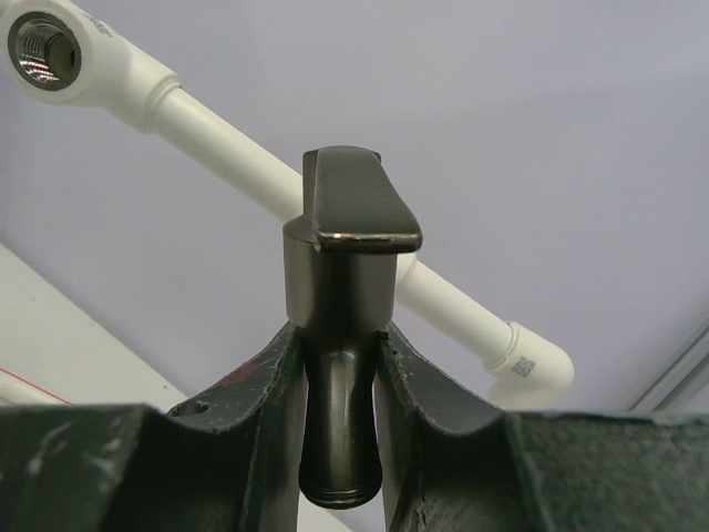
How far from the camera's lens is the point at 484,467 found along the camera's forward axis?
0.042 m

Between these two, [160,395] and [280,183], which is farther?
[160,395]

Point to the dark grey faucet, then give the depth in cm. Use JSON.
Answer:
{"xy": [345, 277], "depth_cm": 10.4}

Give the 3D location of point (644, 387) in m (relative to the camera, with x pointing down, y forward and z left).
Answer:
(0.142, 0.520, -0.351)

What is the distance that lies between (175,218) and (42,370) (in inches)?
9.85

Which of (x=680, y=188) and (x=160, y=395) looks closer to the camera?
(x=680, y=188)

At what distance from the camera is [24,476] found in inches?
1.22

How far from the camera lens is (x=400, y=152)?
547 millimetres

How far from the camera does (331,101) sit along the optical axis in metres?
0.557

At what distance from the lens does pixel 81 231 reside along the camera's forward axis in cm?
65.2

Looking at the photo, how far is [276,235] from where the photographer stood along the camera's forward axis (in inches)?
23.47

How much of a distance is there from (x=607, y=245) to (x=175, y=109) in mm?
495

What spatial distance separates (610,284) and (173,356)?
60.4cm

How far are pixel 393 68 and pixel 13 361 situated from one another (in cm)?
57.0

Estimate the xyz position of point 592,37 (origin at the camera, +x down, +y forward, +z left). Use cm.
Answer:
(-26.3, 48.6, -26.9)

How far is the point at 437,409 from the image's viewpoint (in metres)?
0.075

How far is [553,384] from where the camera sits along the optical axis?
0.241m
